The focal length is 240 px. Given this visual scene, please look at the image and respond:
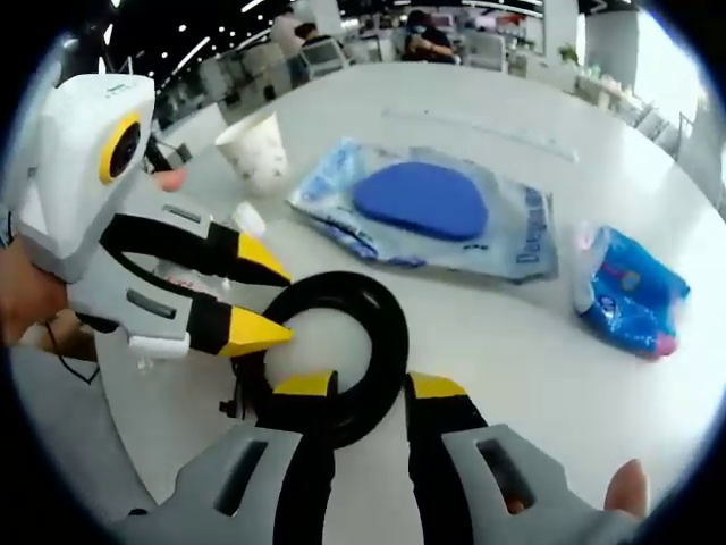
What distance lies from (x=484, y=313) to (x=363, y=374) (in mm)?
80

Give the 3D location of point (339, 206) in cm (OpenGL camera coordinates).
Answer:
(-2.3, 5.1, -19.2)

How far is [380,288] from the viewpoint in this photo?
14.6 centimetres

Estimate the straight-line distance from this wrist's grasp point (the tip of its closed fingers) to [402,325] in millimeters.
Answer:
25

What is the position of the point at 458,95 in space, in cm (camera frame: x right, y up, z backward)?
(17.5, 33.1, -35.2)

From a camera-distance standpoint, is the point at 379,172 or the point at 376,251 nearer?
the point at 376,251

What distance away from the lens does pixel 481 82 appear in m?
0.42

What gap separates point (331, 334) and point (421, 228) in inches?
3.69

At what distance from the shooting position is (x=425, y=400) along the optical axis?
0.07 meters

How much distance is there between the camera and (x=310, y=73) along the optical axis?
1973mm

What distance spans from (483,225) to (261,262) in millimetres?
151

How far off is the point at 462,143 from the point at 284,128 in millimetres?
311

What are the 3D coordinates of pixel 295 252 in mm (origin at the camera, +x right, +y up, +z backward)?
(-57, 12, -185)

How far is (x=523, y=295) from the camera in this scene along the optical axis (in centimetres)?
13.2

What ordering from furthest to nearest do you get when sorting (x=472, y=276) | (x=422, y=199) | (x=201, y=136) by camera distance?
(x=201, y=136), (x=422, y=199), (x=472, y=276)

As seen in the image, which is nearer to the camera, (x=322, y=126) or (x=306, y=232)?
(x=306, y=232)

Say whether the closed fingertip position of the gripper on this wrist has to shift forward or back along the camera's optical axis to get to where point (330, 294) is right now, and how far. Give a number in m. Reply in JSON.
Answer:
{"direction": "forward", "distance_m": 0.025}

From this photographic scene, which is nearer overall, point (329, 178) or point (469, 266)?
point (469, 266)

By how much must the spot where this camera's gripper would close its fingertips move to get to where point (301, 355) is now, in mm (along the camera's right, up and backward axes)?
(-52, 1, -9)

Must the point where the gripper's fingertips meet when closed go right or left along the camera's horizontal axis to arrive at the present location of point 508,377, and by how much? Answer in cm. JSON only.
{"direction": "right", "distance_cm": 6.7}

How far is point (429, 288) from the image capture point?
0.15 meters

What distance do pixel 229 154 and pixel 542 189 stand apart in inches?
12.21

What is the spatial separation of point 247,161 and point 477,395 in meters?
0.26

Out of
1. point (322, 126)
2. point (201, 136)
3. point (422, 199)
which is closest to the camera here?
point (422, 199)

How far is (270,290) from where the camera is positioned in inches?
6.65

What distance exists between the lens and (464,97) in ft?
1.14

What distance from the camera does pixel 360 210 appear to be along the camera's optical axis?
0.614 ft
